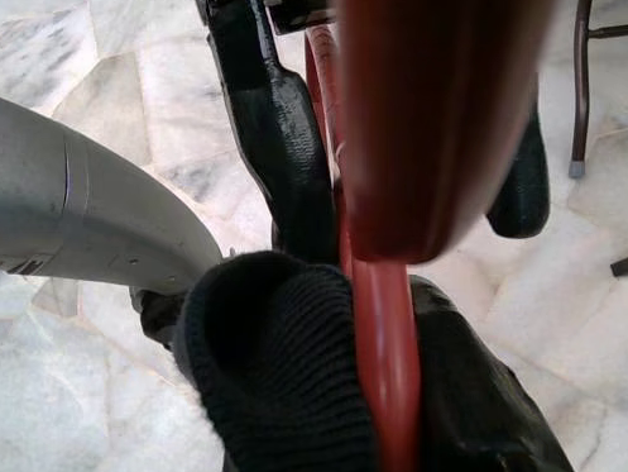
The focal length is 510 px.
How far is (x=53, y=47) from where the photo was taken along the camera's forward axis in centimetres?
124.4

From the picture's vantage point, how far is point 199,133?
1065mm

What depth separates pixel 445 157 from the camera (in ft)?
0.24

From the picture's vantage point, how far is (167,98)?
1123 millimetres

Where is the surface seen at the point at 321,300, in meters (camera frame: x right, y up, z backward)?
(0.001, -0.009, -0.069)

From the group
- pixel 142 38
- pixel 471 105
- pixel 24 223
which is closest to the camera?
pixel 471 105

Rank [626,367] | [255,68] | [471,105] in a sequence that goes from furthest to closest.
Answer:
[626,367], [255,68], [471,105]

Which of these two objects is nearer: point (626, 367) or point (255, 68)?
point (255, 68)

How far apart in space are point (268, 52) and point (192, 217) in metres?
0.30

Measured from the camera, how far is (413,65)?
0.212 ft

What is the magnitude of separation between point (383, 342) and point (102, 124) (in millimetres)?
1175

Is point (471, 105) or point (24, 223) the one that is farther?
point (24, 223)

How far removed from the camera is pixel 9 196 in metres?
0.26

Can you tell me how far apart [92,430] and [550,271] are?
0.79 metres

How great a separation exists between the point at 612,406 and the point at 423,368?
2.669 feet

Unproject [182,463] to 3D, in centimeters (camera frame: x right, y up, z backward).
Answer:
(-20.2, -35.0, -77.6)

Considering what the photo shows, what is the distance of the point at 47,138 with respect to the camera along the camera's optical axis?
0.917 ft

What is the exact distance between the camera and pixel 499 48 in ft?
0.21

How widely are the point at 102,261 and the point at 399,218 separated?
0.955 feet

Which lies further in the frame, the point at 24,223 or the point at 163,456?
the point at 163,456

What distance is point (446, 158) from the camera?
7.4cm

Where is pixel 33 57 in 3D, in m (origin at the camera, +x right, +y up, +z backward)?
(-0.671, 0.426, -1.238)

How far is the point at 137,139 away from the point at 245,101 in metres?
1.04
